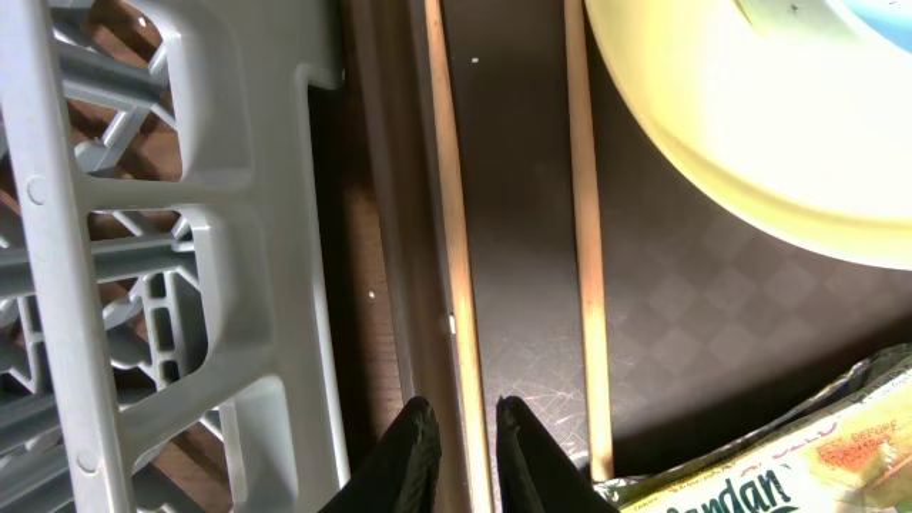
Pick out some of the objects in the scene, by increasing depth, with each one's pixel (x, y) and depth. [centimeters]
1. yellow bowl: [794, 117]; 13.2 cm
2. food packet: [847, 448]; 13.9 cm

